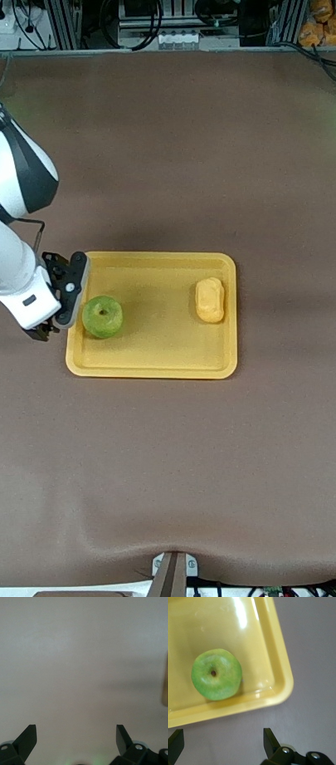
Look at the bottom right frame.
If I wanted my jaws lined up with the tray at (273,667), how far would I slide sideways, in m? 0.087 m to the right, more or less.
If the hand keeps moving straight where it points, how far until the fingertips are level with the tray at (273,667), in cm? Approximately 9.0 cm.
